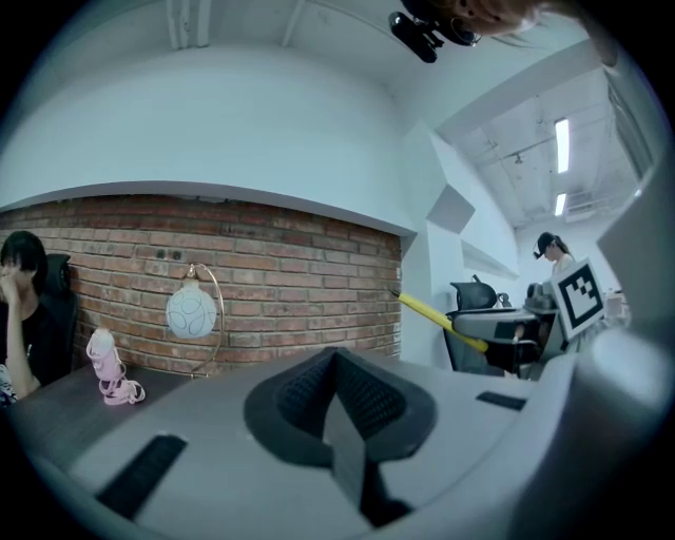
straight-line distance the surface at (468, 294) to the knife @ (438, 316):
65.0cm
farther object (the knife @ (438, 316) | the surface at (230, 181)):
The surface at (230, 181)
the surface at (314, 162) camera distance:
56.6cm
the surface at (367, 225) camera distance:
73.3cm
